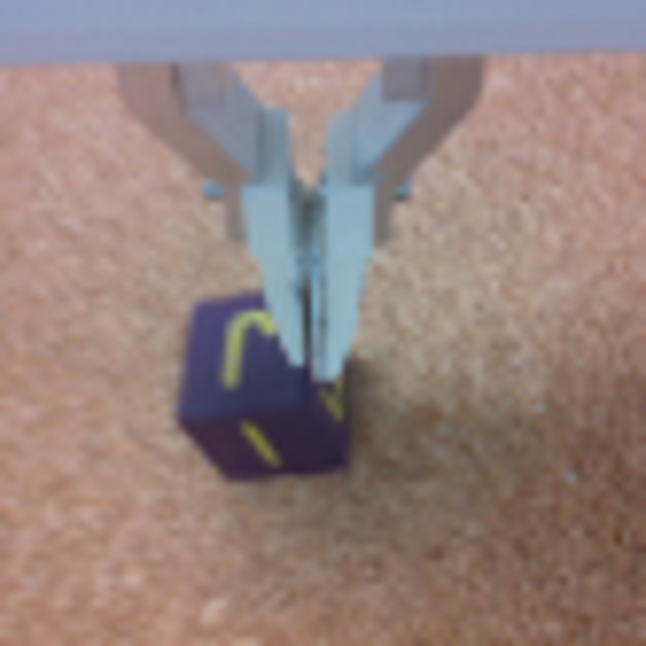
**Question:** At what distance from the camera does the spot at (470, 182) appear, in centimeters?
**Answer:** 25 cm

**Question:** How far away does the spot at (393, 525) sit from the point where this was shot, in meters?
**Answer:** 0.20 m

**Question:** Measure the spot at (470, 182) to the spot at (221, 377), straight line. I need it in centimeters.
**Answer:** 10 cm

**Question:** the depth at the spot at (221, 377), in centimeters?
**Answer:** 20 cm

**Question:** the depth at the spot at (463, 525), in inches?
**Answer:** 8 in

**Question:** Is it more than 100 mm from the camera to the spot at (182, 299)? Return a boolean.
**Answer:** true

